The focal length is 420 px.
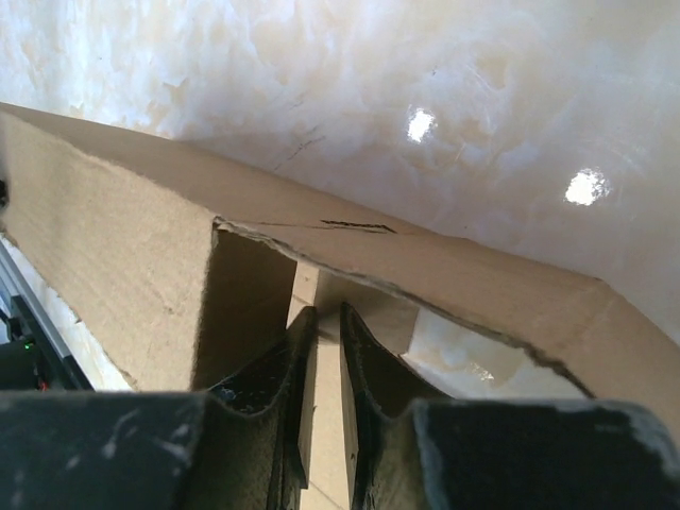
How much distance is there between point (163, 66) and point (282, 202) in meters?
0.181

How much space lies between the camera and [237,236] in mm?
81

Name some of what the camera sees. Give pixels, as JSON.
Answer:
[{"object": "raised panel", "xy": [446, 272]}]

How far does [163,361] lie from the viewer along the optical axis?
0.292ft

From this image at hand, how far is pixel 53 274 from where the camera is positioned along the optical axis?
130mm

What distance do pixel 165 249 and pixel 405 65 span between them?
0.104 metres

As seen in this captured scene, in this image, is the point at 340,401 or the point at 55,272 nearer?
the point at 55,272

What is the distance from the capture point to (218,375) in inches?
3.62

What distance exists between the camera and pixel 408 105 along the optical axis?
144 mm

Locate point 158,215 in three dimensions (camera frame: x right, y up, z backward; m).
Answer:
(-0.038, 0.009, -0.086)

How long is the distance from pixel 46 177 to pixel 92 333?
53 mm

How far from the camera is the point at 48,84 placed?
1.176ft

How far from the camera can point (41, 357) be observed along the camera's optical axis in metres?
0.466

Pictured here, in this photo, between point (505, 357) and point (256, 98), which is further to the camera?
point (256, 98)

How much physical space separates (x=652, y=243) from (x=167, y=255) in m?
0.118

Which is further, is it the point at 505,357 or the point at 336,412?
the point at 336,412

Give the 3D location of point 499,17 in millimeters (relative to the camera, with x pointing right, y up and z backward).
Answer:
(47, 71, -121)

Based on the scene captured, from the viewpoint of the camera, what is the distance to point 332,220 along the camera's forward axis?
107 mm
